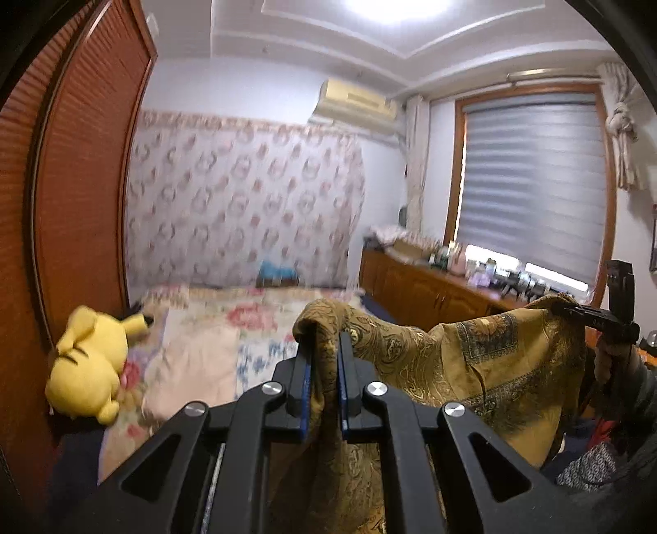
Comparing point (263, 225) and point (220, 329), the smaller distance from the camera belongs to point (220, 329).
The camera sees point (240, 311) at a depth of 4 ft.
Of point (484, 297) and point (256, 267), the camera is farther from point (256, 267).
In this image, the depth of point (275, 201) is roughly 7 ft.
As the crow flies, point (220, 329) to point (418, 156) is 8 ft.
By my estimate, point (418, 156) is 7 ft from the camera.
